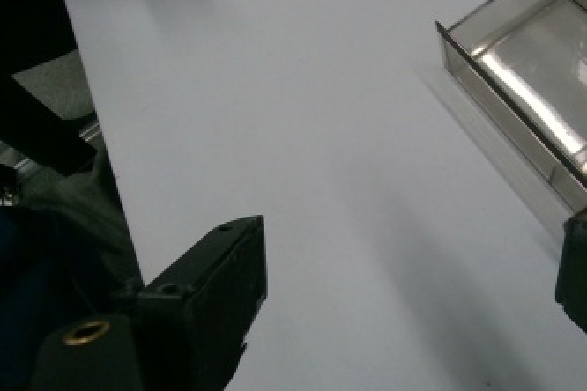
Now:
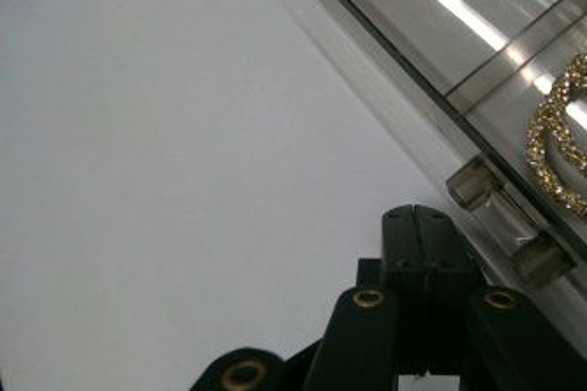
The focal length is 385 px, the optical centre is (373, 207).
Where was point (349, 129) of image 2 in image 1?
[476, 174]
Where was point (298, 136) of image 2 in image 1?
[433, 175]
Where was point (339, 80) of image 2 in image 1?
[467, 135]
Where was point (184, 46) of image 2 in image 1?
[332, 94]
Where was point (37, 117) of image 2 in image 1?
[199, 136]
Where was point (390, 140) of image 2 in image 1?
[510, 186]
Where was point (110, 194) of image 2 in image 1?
[266, 205]
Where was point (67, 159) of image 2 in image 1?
[226, 173]
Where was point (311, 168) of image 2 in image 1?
[443, 201]
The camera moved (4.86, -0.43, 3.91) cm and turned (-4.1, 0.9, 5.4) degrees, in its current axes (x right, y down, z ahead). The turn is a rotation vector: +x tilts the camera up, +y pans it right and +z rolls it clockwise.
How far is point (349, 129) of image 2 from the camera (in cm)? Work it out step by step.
Match in image 1: (476, 174)
Lens distortion: small
With the camera's turn undone = (476, 174) rotated by (4.1, -0.9, -5.4) degrees = (466, 137)
Shift in x = 466 - 349 = 117 px
Pixels from centre = 466 - 373 = 93 px
Depth = (focal length × move right - pixels from centre × move ahead) / shift = (385 × 4.86 - 93 × 3.91) / 117 = (1871.1 - 363.63) / 117 = 1507.47 / 117 = 12.9 cm
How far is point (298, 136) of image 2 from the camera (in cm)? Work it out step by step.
Match in image 1: (433, 175)
Lens distortion: small
With the camera's turn undone = (433, 175) rotated by (4.1, -0.9, -5.4) degrees = (423, 142)
Shift in x = 423 - 298 = 125 px
Pixels from centre = 423 - 373 = 50 px
Depth = (focal length × move right - pixels from centre × move ahead) / shift = (385 × 4.86 - 50 × 3.91) / 125 = (1871.1 - 195.5) / 125 = 1675.6 / 125 = 13.4 cm
